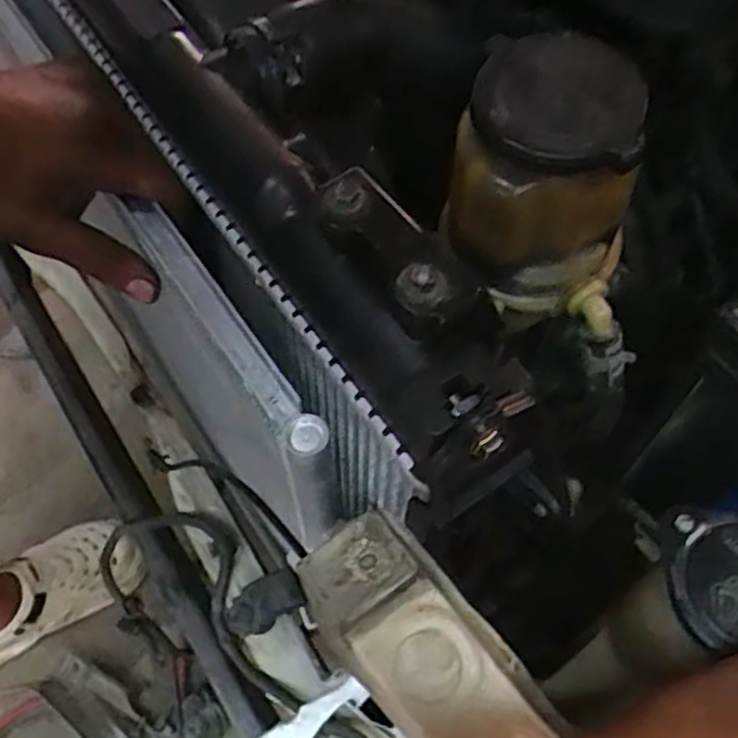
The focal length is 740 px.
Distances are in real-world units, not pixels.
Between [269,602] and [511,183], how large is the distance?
0.403 m

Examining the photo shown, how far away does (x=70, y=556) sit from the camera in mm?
1066

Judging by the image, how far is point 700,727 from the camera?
21.3cm

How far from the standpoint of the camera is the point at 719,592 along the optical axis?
10.04 inches

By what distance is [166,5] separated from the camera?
384 millimetres

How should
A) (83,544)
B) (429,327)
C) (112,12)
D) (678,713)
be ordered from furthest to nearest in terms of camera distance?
1. (83,544)
2. (112,12)
3. (429,327)
4. (678,713)

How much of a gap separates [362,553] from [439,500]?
3.7cm

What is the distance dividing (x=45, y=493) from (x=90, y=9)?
0.951 meters

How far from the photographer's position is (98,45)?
408 mm

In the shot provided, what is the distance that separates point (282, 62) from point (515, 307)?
162 mm

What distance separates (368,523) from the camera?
29.8cm

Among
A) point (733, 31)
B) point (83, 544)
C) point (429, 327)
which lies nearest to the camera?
point (429, 327)

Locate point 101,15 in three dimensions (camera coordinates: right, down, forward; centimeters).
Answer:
(-14.1, -18.7, 39.3)

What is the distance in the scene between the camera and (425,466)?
288mm

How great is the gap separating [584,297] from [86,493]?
40.95 inches

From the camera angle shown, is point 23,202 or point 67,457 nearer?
point 23,202

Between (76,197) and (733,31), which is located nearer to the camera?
(76,197)

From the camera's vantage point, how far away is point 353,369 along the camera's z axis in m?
0.313

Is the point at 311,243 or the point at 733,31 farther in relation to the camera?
the point at 733,31

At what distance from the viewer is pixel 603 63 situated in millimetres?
296

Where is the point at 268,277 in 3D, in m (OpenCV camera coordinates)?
(-0.046, -0.042, 0.343)

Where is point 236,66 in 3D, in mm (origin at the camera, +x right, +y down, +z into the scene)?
(-65, -148, 364)

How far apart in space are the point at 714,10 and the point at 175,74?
322mm
